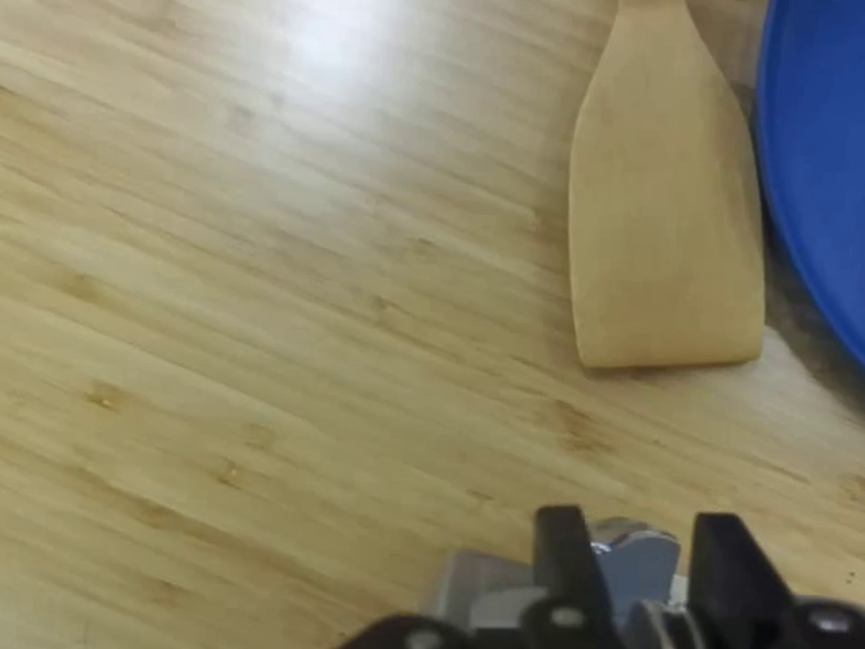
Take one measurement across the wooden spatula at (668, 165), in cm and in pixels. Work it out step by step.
Physical size ≈ 5.9 cm
Edge pixels: (568, 171), (752, 161)
Size in pixels = √((752 − 568)² + (171 − 161)²) = 184 px
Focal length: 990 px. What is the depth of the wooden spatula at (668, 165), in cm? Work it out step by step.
Distance from the camera = focal length × physical size ÷ size in pixels = 990 × 5.9 ÷ 184 = 31.7 cm
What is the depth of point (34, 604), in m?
0.342
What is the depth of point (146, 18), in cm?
32.8
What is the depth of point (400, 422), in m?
0.336
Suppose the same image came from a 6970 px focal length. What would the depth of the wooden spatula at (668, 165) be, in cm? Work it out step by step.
Distance from the camera = focal length × physical size ÷ size in pixels = 6970 × 5.9 ÷ 184 = 223.5 cm
